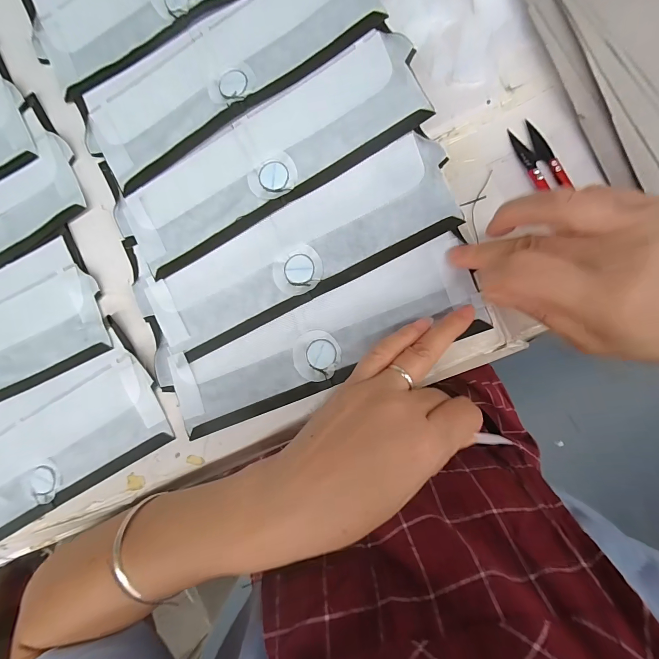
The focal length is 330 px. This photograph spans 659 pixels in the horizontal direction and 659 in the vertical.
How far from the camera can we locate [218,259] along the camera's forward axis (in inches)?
9.78

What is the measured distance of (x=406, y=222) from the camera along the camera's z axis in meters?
0.229

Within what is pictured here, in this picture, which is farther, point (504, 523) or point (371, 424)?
point (504, 523)

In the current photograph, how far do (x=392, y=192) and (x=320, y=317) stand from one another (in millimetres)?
101

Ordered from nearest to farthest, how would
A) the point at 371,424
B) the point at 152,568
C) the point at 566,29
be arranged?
the point at 371,424 < the point at 152,568 < the point at 566,29

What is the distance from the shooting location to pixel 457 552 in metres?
0.205

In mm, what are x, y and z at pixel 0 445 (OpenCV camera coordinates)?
(-268, 94, 268)

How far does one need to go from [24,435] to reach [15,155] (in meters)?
0.228

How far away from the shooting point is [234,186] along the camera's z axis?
0.245m

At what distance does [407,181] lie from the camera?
22.8cm

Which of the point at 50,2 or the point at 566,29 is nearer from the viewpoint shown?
the point at 566,29

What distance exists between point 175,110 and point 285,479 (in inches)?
10.81

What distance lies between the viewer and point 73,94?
0.261 meters

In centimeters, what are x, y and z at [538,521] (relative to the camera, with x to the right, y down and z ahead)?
(13.6, 12.5, 21.5)

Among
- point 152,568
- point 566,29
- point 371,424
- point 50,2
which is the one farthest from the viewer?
point 50,2

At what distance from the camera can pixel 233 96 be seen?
0.793 feet

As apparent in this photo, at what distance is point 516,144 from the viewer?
24.7 cm

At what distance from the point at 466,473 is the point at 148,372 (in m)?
0.256

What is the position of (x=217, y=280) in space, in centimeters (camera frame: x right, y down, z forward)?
(-8.5, -3.7, 24.9)

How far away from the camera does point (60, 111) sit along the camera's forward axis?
26.4cm

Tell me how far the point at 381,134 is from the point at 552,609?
30.3 cm

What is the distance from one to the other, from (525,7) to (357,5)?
0.122 m

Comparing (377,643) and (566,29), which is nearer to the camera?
(377,643)
